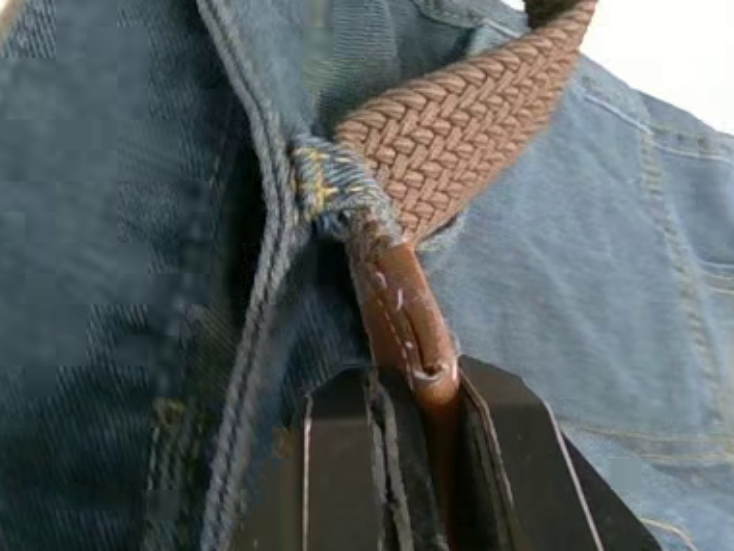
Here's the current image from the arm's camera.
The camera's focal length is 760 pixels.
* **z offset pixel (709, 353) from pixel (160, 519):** 193 millimeters.
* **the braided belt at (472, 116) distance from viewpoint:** 151 millimeters.
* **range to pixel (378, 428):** 76 millimeters.
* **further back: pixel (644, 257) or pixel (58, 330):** Pixel (644, 257).
